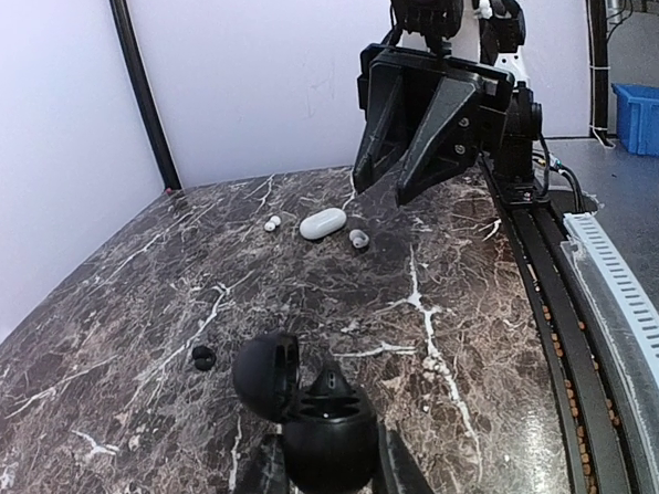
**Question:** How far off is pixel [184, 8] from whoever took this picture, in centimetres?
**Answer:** 69.2 cm

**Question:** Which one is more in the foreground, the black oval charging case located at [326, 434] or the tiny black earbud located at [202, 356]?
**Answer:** The black oval charging case

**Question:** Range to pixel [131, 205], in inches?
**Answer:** 31.1 in

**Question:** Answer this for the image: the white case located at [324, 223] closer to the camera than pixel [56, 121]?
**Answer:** Yep

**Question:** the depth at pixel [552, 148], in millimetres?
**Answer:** 628 mm

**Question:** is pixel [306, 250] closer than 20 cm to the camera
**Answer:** Nope

